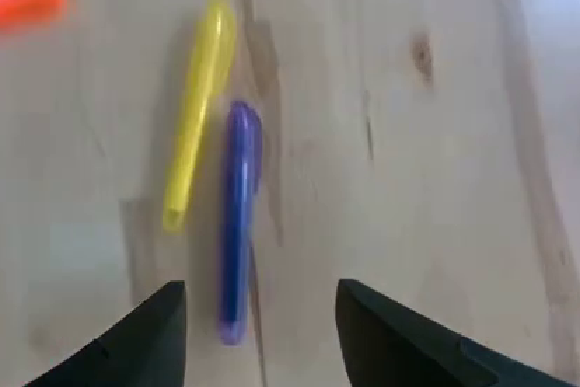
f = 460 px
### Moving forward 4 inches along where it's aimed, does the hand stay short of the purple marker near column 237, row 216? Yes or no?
No.

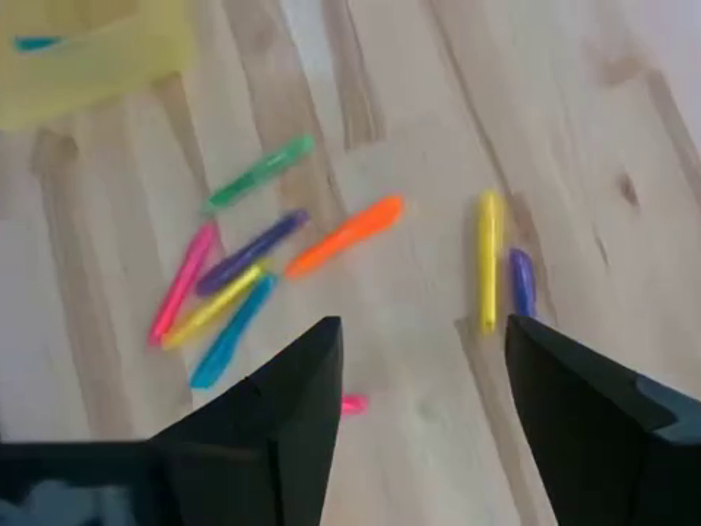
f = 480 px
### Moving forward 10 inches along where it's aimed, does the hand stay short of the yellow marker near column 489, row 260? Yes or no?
No.

